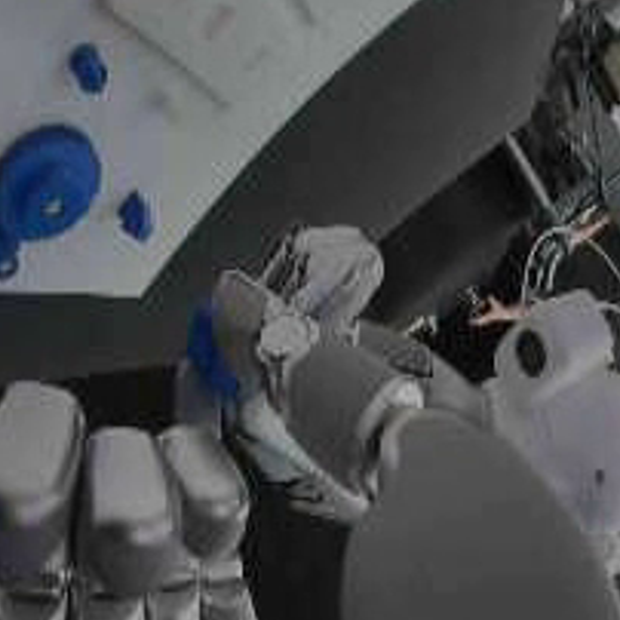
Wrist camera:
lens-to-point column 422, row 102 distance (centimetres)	41.8
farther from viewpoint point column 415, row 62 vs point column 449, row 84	point column 449, row 84
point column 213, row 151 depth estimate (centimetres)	29.1
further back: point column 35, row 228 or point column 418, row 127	point column 418, row 127
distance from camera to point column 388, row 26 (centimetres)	29.0
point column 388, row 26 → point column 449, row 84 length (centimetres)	15.2
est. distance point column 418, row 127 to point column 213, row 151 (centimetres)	26.3
